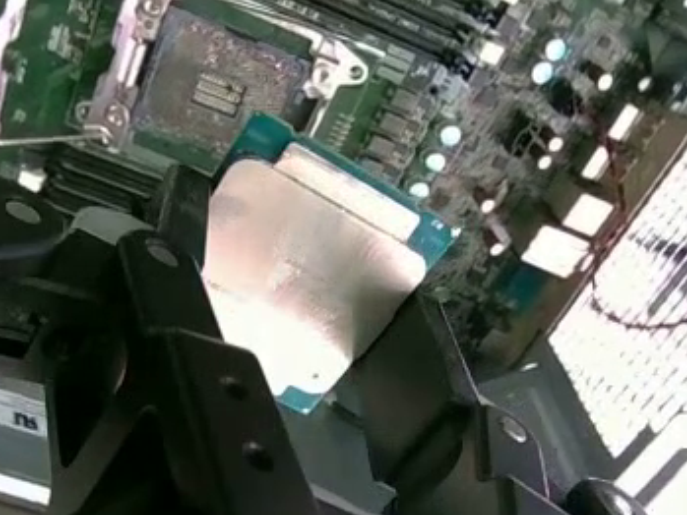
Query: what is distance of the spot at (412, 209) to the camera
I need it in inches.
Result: 5.7 in
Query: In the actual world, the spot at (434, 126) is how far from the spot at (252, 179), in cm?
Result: 20.4 cm
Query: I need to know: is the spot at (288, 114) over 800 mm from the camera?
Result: no
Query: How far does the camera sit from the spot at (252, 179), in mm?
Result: 137 mm
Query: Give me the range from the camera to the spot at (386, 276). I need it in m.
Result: 0.149 m
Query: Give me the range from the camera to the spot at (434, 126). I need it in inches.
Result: 13.0 in
